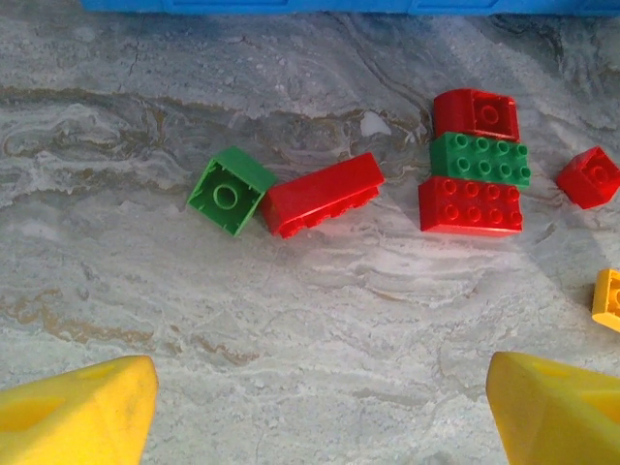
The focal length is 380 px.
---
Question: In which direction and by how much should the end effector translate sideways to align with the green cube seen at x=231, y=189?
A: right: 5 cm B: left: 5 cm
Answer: B

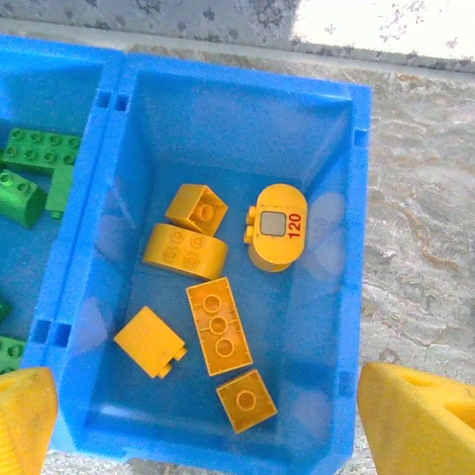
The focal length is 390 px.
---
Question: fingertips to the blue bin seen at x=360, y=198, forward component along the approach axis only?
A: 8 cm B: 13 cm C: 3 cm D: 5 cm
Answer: B

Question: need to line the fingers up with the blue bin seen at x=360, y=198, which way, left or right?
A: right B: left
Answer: A

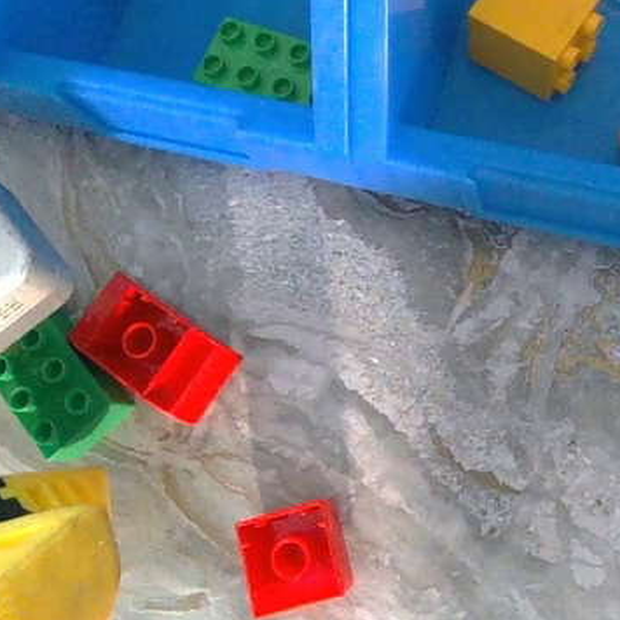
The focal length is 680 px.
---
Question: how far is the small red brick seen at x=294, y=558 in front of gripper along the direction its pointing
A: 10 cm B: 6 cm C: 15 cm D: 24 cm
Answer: A

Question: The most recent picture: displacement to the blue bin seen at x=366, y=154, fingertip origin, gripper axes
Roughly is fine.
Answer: left: 1 cm, then up: 1 cm, then forward: 15 cm

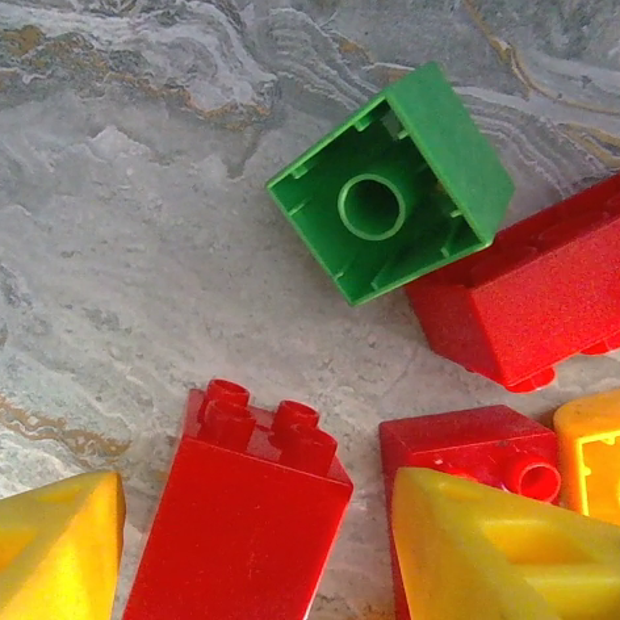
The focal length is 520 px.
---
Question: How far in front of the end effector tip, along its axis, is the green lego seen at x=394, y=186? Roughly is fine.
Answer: 2 cm

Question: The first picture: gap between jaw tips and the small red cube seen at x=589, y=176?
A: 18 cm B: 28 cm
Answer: B

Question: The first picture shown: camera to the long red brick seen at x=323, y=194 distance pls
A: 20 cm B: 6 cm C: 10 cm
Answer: A

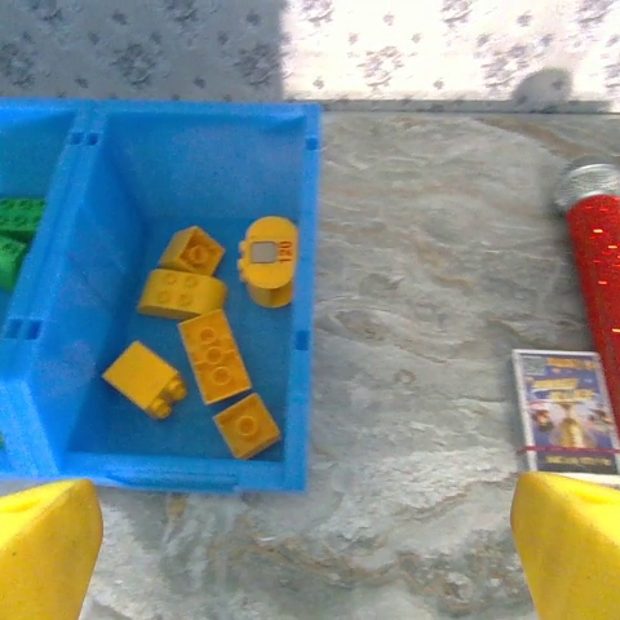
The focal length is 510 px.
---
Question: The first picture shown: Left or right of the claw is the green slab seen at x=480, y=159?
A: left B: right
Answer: B

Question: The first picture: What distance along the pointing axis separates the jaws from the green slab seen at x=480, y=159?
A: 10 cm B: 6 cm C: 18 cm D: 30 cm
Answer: C

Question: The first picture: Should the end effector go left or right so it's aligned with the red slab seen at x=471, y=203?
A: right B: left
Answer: A

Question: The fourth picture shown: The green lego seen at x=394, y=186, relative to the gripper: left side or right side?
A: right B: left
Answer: A

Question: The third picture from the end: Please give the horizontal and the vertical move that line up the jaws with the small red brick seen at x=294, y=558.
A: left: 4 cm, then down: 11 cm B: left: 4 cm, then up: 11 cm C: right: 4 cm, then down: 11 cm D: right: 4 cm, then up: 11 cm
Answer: A

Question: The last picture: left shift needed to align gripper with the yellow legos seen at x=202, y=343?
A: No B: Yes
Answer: B

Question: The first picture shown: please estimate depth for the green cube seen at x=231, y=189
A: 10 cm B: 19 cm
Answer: B

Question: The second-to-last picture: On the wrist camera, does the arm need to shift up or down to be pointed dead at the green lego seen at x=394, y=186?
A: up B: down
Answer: A

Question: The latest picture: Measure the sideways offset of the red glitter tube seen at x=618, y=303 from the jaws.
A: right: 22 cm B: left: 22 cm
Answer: A

